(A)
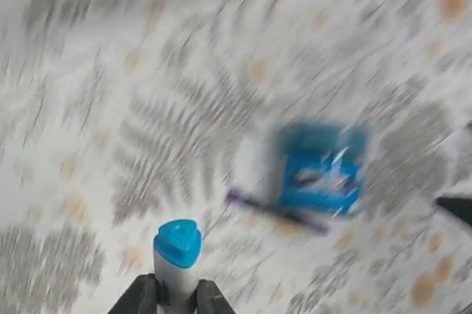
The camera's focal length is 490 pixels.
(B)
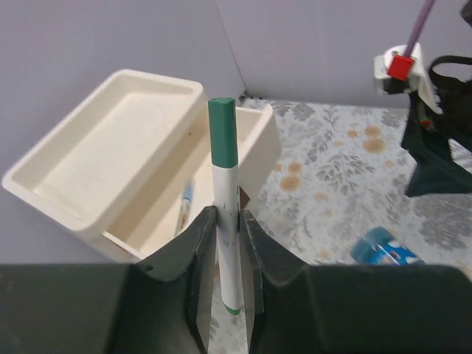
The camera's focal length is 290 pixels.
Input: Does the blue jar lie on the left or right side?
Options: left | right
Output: right
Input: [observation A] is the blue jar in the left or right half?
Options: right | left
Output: right
